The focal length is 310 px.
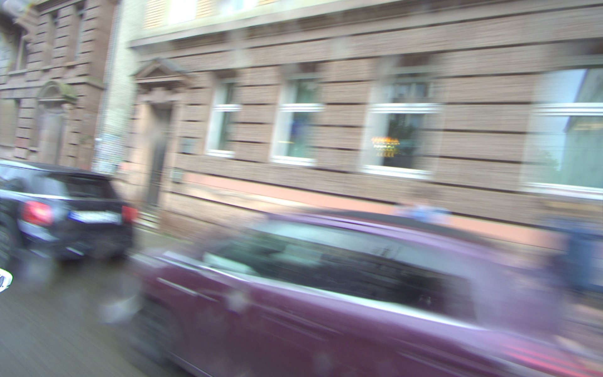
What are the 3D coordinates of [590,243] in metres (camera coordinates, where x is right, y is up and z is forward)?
(2.36, -0.37, 2.53)

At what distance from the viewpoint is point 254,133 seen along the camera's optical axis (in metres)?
6.61

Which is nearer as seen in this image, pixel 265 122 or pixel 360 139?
pixel 360 139

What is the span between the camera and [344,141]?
220 inches

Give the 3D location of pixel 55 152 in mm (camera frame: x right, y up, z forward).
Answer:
(-9499, 1626, 11878)

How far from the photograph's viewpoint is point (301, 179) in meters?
5.95

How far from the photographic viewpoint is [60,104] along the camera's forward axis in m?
11.1

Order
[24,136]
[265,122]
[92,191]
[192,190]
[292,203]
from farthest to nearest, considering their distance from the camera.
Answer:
[24,136], [192,190], [265,122], [292,203], [92,191]

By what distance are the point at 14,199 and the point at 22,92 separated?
521 inches

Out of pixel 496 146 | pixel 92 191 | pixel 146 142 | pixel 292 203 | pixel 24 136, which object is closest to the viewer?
pixel 496 146

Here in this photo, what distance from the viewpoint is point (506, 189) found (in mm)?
4290

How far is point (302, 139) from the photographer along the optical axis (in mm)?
6746

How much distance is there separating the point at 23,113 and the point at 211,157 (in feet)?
37.3

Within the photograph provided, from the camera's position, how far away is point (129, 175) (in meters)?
8.66

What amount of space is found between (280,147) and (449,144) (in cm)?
346

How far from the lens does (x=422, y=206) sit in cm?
392

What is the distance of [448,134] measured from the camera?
4.74 meters

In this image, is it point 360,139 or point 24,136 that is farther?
point 24,136

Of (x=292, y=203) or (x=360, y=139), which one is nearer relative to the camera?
(x=360, y=139)

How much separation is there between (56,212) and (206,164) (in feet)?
11.2

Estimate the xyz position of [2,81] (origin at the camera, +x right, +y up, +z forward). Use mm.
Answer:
(-14185, 5252, 14612)

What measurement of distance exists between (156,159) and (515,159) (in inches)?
329

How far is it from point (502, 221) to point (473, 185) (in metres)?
0.61
